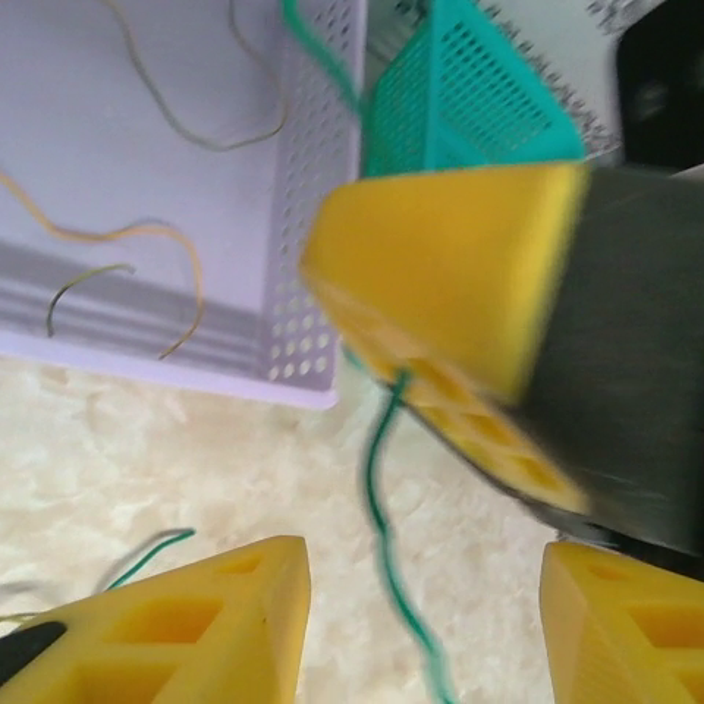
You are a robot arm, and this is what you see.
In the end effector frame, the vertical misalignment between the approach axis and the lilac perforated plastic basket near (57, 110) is 56 millimeters up.
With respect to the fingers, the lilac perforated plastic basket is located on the left.
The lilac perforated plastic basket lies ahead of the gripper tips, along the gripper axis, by 275 millimeters.
